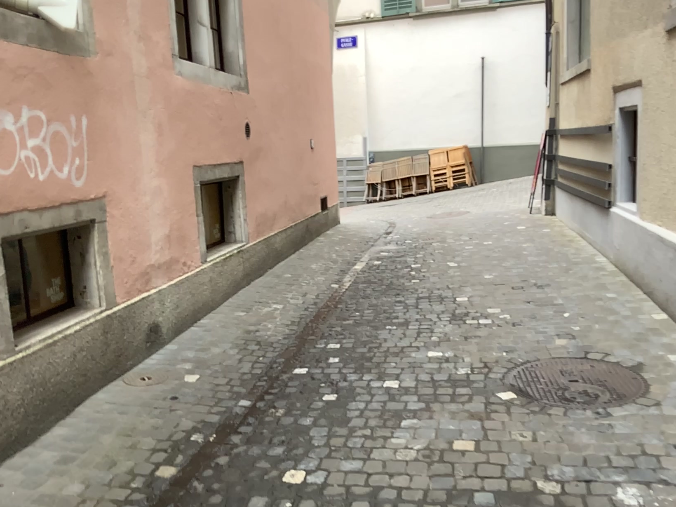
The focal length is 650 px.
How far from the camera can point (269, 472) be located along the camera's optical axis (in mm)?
2861

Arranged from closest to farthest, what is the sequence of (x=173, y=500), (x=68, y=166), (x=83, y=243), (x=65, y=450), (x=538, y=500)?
1. (x=538, y=500)
2. (x=173, y=500)
3. (x=65, y=450)
4. (x=68, y=166)
5. (x=83, y=243)

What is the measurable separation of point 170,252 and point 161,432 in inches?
71.9

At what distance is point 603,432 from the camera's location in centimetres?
297

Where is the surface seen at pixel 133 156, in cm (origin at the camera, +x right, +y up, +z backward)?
(-131, 62, -421)

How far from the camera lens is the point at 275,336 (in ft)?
15.5

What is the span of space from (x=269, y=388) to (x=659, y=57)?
3707 millimetres

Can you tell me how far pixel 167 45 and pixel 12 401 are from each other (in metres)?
2.91

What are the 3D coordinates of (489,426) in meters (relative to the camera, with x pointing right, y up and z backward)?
(0.72, -0.82, -3.11)

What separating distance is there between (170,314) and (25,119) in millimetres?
1943

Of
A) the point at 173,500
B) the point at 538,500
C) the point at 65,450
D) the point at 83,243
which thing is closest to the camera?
the point at 538,500

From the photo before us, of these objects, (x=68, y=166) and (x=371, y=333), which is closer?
(x=68, y=166)

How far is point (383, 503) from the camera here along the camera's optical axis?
8.38 ft

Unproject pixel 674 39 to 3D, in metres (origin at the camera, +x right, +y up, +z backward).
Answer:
(2.25, 1.43, -4.37)

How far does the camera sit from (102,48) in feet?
13.0

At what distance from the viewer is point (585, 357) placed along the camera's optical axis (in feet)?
12.7

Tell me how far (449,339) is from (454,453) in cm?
155

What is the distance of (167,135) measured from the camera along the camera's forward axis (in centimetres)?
483

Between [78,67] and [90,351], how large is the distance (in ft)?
5.23

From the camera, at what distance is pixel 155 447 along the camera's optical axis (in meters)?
3.13

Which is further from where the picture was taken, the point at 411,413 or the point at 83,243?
the point at 83,243

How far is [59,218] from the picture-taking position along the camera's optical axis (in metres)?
3.42

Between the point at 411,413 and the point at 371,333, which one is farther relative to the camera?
the point at 371,333
